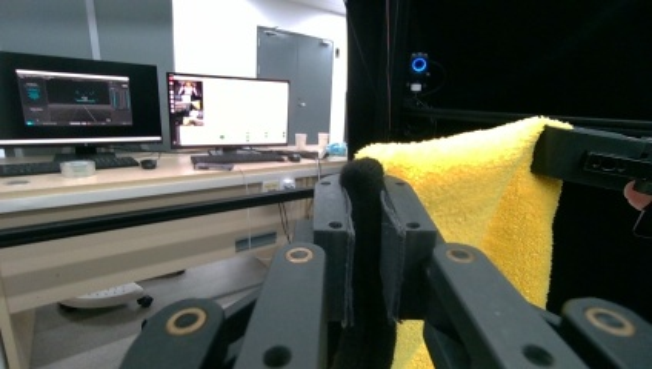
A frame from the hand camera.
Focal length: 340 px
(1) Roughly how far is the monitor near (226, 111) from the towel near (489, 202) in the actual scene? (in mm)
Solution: Roughly 1673 millimeters
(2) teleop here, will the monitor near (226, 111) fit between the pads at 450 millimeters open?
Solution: Yes
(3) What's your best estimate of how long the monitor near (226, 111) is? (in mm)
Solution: Roughly 607 millimeters
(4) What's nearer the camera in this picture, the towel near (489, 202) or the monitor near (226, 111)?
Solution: The towel
